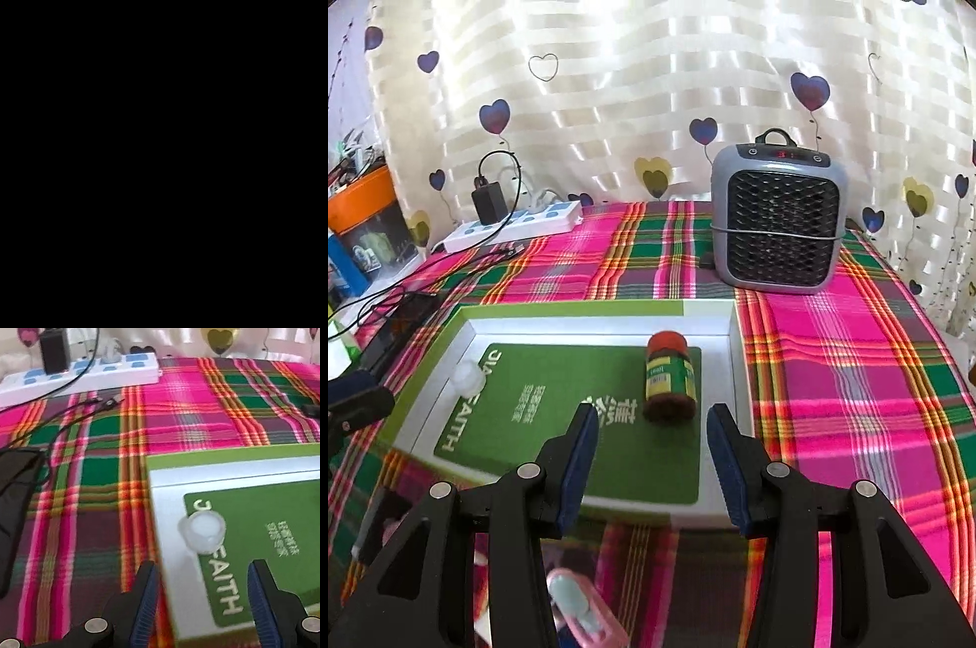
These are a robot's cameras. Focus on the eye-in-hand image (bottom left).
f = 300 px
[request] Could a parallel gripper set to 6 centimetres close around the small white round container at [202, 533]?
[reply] yes
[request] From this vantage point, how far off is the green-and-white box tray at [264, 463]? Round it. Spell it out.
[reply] twenty-six centimetres
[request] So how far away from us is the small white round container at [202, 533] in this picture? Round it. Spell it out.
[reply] twenty centimetres
